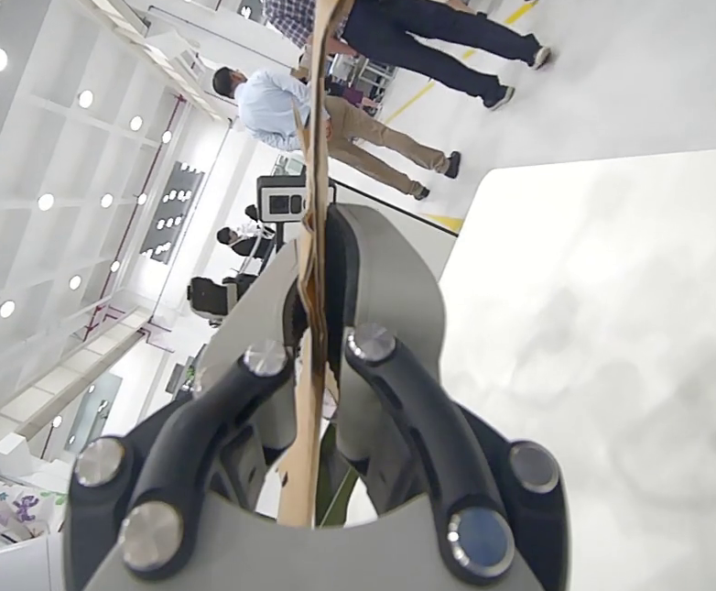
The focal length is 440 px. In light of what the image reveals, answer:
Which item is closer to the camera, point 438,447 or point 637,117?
point 438,447

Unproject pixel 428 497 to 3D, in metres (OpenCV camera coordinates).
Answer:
(0.010, 0.030, 0.068)

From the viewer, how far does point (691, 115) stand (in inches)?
43.25

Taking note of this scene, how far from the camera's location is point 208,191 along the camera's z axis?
623.8 centimetres

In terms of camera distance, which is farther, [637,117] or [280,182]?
[637,117]

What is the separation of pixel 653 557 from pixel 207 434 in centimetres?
30.7

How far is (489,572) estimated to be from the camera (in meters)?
0.059

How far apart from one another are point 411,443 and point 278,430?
2.7 cm

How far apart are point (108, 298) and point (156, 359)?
123.4cm

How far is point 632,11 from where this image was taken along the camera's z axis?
56.42 inches

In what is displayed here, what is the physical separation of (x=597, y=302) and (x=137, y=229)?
693.0cm

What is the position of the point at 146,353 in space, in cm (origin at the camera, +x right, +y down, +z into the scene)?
(-301.6, 80.6, 612.2)

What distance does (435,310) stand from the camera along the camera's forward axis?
94 millimetres

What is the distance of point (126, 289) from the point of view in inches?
249.95

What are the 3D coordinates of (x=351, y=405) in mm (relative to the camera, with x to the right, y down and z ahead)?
(-2, 21, 86)

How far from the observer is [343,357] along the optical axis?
8.3 cm

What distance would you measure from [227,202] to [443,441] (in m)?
6.685

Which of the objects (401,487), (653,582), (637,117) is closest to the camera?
(401,487)

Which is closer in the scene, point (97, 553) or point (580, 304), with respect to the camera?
point (97, 553)

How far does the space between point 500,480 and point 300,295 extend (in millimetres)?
58

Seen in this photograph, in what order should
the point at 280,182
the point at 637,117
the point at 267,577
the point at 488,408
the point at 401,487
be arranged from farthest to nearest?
the point at 637,117, the point at 488,408, the point at 280,182, the point at 401,487, the point at 267,577

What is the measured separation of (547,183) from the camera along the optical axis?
0.488m

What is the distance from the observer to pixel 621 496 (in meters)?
0.300
